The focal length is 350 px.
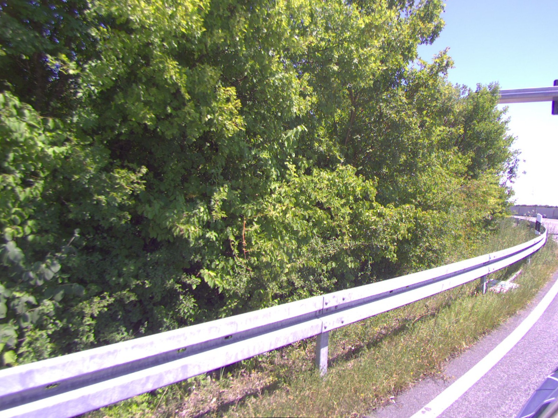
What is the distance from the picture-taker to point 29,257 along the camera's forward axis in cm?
250

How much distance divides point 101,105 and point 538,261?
32.1ft

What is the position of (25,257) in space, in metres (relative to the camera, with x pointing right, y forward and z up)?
(-1.78, 2.44, -0.33)

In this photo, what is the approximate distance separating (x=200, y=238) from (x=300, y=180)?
1.18 metres

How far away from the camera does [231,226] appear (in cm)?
326

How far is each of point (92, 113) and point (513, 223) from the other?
764 inches

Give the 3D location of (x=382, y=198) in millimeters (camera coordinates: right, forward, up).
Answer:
(1638, 5471, 162)

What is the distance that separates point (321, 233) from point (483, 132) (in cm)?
1165

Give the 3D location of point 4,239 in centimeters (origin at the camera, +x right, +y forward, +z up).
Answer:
(-205, 260, -22)

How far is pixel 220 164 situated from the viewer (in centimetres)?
320

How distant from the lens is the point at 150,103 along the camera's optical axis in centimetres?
258

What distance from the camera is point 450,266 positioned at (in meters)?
7.70

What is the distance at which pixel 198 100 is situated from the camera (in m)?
2.59

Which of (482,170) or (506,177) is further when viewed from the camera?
(506,177)

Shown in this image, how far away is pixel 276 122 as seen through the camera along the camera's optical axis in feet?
11.4

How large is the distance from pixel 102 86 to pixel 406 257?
548 cm

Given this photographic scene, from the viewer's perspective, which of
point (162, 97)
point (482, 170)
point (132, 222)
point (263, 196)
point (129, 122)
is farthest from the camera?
point (482, 170)

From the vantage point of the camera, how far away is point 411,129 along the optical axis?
7.12 m

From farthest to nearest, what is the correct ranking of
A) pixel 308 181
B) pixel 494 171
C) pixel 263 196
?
pixel 494 171, pixel 308 181, pixel 263 196

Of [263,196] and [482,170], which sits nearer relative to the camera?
[263,196]

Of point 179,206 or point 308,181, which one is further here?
point 308,181

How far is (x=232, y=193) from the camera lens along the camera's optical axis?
368cm

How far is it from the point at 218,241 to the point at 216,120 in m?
1.23
